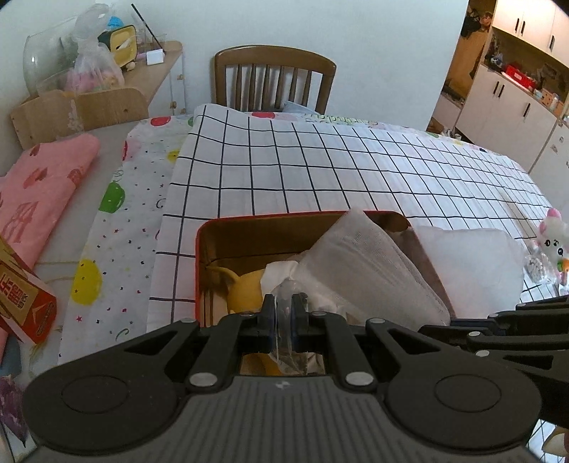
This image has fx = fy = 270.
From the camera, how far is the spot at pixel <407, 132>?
About 489mm.
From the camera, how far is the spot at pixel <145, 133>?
About 371mm.
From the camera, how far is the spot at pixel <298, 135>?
About 408mm.
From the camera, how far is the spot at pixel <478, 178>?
About 426mm.
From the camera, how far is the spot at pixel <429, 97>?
About 1121mm.
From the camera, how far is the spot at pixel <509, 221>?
About 356mm.
